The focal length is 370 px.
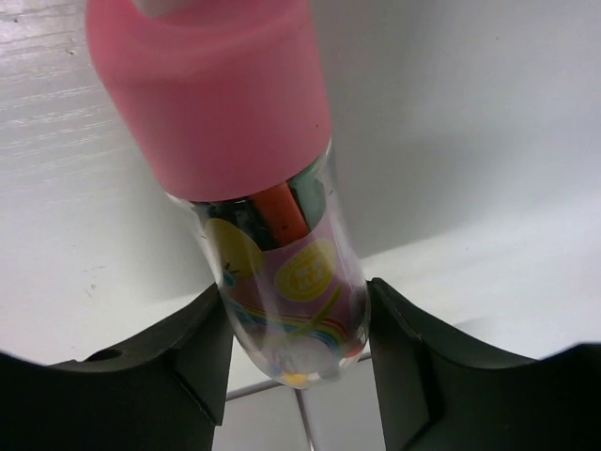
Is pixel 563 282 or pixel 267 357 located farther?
pixel 563 282

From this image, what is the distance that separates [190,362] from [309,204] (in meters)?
0.046

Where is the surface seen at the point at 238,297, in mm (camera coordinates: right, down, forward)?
(-19, 19, 103)

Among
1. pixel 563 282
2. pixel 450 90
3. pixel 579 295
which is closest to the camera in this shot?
pixel 450 90

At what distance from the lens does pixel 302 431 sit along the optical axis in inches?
8.10

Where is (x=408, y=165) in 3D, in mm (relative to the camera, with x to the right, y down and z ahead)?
(37, -23, 133)

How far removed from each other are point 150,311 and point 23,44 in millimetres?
101

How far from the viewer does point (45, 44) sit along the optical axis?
0.264ft

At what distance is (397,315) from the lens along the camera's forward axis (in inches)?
4.00

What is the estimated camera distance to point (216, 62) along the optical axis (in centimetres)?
6.8

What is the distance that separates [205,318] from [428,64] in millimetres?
97

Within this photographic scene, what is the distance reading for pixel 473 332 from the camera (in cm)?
25.1

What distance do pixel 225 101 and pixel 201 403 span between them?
2.90 inches

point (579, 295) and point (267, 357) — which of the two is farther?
point (579, 295)

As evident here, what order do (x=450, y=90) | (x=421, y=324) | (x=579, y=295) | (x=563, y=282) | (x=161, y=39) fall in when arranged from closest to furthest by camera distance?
(x=161, y=39) → (x=421, y=324) → (x=450, y=90) → (x=563, y=282) → (x=579, y=295)

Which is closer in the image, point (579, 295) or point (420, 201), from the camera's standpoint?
point (420, 201)

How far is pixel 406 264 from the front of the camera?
17.5 centimetres

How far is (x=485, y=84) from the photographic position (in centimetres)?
11.8

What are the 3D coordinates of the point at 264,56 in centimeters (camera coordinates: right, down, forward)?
(-0.8, -3.4, 7.1)

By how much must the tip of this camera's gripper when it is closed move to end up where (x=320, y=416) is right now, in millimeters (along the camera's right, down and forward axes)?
(10, 86, 62)

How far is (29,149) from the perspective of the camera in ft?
0.310

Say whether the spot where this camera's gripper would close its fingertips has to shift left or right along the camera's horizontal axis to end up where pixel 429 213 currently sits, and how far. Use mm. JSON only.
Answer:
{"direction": "right", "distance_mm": 54}

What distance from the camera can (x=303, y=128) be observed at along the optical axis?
0.267 feet

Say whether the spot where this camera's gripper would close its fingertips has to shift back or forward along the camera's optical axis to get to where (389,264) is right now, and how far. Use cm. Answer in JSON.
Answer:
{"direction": "forward", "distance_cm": 2.3}

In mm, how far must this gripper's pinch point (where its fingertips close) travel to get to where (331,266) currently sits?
51

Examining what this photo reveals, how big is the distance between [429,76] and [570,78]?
56 mm
